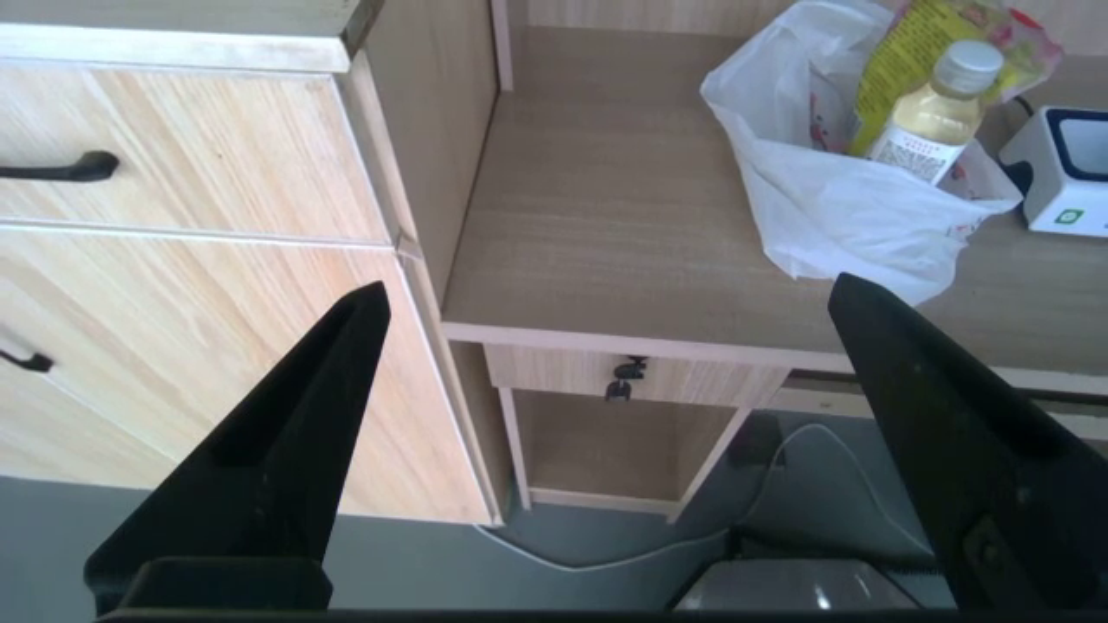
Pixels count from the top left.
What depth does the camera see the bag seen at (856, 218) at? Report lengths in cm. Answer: 46.5 centimetres, roughly.
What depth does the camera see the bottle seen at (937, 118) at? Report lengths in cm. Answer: 43.6 centimetres, roughly.
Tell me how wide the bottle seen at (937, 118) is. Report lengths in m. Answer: 0.055 metres wide.
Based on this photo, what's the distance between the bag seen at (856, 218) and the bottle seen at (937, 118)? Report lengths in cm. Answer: 9.1 centimetres or so.
